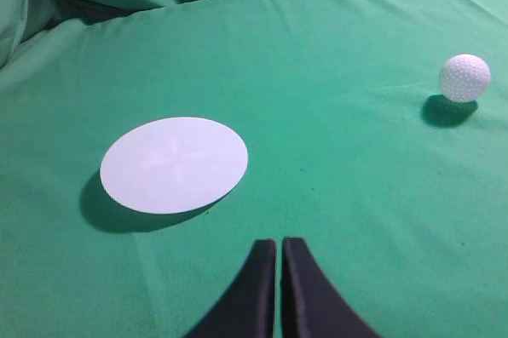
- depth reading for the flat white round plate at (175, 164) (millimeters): 348
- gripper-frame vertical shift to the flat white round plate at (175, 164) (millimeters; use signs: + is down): +56
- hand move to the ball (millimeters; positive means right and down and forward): [+155, -11, +250]
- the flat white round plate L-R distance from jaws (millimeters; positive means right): -85
